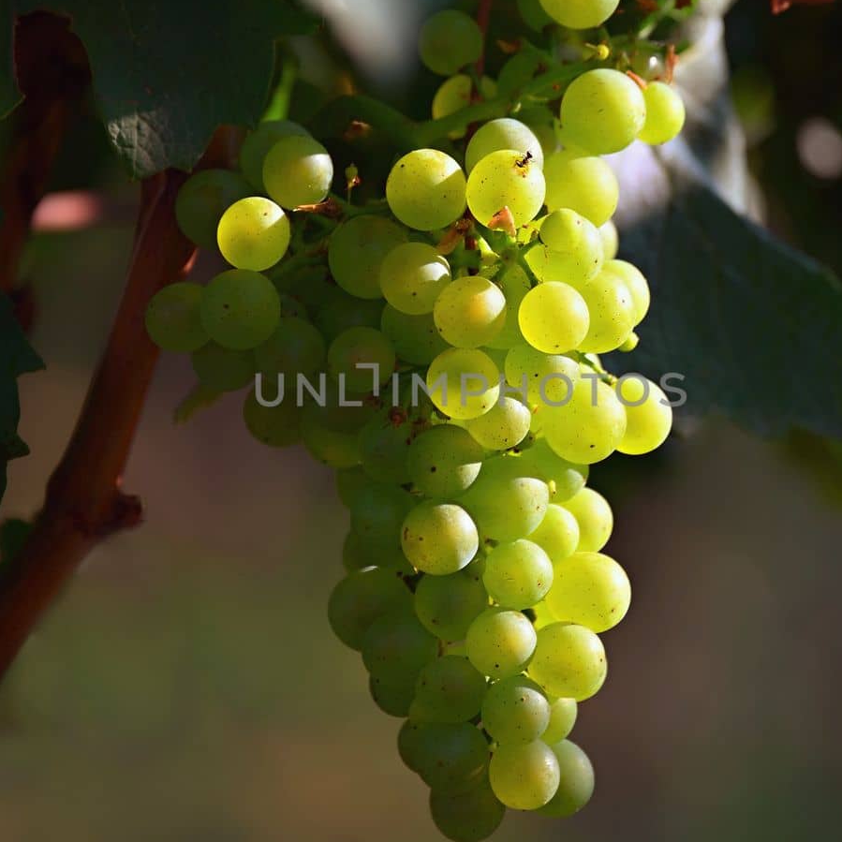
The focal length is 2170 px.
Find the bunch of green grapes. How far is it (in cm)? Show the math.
Position in the image: (452, 392)
Opposite edges: (437, 18), (482, 834)
Size in pixels = √((482 − 437)² + (834 − 18)²) = 817 px
Actual size ≈ 13.9 cm
Distance from the camera = focal length × actual size / size in pixels = 2170 × 13.9 / 817 = 36.9 cm
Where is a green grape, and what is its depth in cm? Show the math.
Position in the image: (586, 422)
Opposite edges: (562, 457), (612, 387)
Size in pixels = √((612 − 562)² + (457 − 387)²) = 86 px
Actual size ≈ 1.5 cm
Distance from the camera = focal length × actual size / size in pixels = 2170 × 1.5 / 86 = 37.8 cm
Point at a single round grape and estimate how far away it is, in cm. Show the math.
Position in the image: (365, 602)
Opposite edges: (332, 628), (399, 577)
Size in pixels = √((399 − 332)² + (628 − 577)²) = 84 px
Actual size ≈ 1.5 cm
Distance from the camera = focal length × actual size / size in pixels = 2170 × 1.5 / 84 = 38.8 cm
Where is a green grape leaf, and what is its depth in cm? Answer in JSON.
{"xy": [163, 32], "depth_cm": 38.3}
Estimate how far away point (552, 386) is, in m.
0.366
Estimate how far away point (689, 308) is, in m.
0.441
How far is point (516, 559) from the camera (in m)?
0.363
